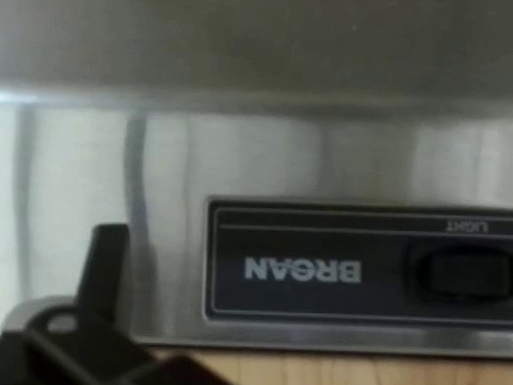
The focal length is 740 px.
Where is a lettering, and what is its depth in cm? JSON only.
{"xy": [261, 269], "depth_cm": 18.8}
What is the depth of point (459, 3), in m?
0.162
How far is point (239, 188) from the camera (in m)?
0.191
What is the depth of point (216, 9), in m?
0.166
